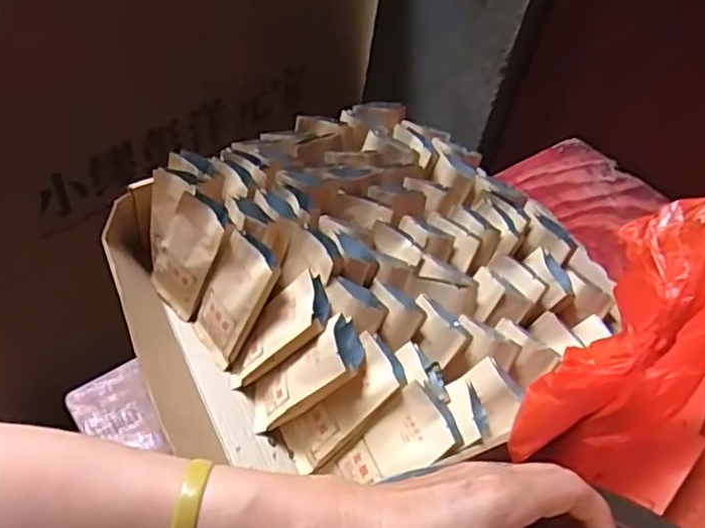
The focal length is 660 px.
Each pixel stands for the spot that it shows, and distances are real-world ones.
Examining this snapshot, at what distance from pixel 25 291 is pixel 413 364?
53.8 centimetres

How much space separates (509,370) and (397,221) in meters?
0.149

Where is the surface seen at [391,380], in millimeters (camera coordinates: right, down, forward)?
(26, 79, 446)

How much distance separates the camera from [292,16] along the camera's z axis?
1366mm

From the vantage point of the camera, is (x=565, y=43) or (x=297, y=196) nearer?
(x=297, y=196)

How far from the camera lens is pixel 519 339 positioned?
48.6cm

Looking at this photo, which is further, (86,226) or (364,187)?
(86,226)

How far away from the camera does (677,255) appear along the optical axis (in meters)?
0.338

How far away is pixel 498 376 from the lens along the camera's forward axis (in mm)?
456

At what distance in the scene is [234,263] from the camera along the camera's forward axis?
1.655 ft

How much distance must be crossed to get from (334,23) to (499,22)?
70.0 centimetres

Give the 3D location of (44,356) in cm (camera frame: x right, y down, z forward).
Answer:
(-38.5, 11.6, 80.1)

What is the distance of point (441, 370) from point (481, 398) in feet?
0.117

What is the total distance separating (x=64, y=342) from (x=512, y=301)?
1.900ft

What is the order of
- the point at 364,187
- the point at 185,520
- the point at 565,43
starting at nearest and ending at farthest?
the point at 185,520 < the point at 364,187 < the point at 565,43

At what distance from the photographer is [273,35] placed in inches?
55.24

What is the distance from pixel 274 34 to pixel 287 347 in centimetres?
108.3

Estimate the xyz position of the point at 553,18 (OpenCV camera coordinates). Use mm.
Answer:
(228, -280, 765)

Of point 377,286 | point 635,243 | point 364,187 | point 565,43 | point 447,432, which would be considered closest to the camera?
point 635,243

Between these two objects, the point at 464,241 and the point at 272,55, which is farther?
the point at 272,55

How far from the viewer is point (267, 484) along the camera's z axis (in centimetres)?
33.9

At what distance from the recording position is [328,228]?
0.512m

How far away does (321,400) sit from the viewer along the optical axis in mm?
476
